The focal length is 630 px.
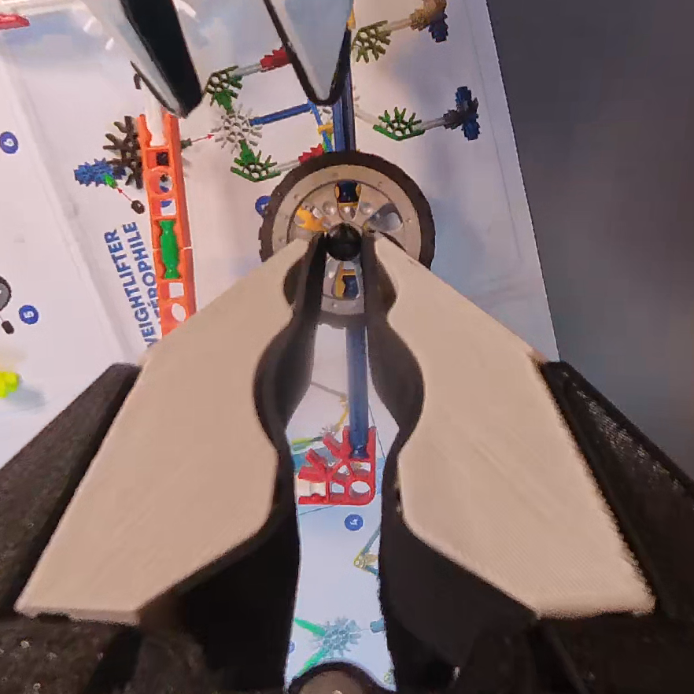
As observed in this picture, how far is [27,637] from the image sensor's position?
0.208 ft

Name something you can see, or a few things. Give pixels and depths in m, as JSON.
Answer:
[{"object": "black cap", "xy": [340, 238], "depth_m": 0.148}]

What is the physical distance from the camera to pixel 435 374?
0.10 metres

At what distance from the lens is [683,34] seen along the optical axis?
0.19 m

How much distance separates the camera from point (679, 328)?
0.22 m
